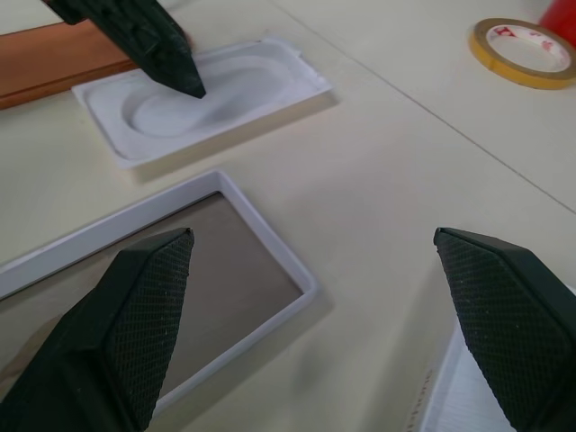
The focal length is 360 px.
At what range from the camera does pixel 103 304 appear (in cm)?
6.2

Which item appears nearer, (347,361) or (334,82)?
(347,361)

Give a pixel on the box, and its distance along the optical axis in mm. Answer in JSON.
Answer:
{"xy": [271, 233], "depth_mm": 205}

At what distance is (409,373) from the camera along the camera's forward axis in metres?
0.17

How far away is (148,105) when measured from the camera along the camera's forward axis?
27.2 centimetres

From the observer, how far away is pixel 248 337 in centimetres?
16.9

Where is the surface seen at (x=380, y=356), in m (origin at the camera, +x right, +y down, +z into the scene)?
(0.049, 0.071, 0.178)

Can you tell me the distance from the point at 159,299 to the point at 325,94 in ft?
0.88

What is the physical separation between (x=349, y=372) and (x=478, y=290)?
110 millimetres

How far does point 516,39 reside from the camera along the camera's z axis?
0.40m

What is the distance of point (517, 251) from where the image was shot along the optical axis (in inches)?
2.94

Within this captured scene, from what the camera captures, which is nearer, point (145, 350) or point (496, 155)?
point (145, 350)

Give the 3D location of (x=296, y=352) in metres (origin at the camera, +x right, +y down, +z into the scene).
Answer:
(0.006, 0.067, 0.175)

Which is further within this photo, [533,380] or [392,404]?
[392,404]

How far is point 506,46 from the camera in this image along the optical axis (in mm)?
386

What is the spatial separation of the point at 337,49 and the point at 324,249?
23.8 centimetres

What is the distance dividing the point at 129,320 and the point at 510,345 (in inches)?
2.86

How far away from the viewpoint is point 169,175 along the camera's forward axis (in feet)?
0.78
